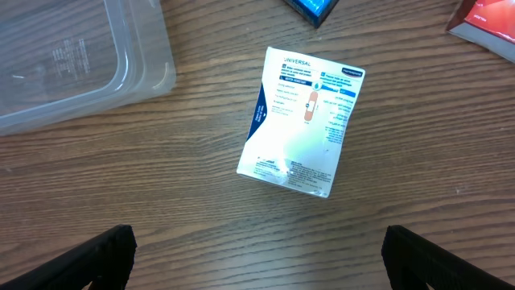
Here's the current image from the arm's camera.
Can I get the width of the white box at (310, 85)? No need to be exact.
Somewhere near 3 inches.
Report the longest visible dimension of the white box at (310, 85). No need to be exact.
About 4 inches.
How far does the red packet lie from the point of view of this shot? No need to be exact.
About 8 inches.
